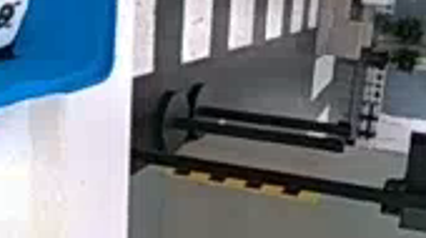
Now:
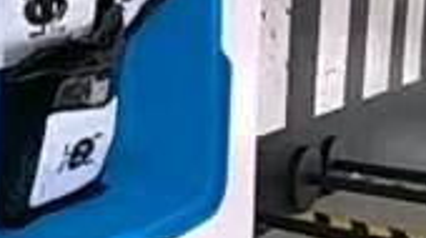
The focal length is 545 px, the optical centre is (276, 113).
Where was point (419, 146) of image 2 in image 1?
[281, 99]
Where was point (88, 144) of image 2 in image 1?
[10, 9]
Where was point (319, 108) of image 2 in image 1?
[186, 56]
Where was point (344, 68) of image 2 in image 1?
[210, 19]
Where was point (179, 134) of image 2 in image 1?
[75, 17]
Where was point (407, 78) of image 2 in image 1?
[270, 33]
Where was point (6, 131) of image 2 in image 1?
out of view
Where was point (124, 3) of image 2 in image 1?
out of view
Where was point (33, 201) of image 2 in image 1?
out of view
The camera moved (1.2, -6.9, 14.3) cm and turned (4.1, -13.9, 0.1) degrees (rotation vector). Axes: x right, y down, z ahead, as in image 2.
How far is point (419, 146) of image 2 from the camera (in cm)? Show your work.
Same point in image 1: (281, 99)
Lens distortion: small
With the camera's turn undone = (281, 99) rotated by (-4.1, 13.9, -0.1) degrees = (416, 138)
Shift in y = 138 - 146 = -8 px, too small to triangulate
Depth ≈ 495.2 cm
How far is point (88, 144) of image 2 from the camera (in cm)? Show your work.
Same point in image 1: (10, 9)
Lens distortion: small
With the camera's turn undone = (10, 9) rotated by (-4.1, 13.9, -0.1) degrees = (161, 56)
Shift in y = 56 - 144 = -88 px
Pixels from centre = 56 - 113 = -57 px
Depth = (focal length × move down - pixels from centre × move ahead) / shift = (545 × (-6.9) - (-57) × 14.3) / (-88) = (-3760.5 - (-815.1)) / (-88) = -2945.4 / (-88) = 33.5 cm
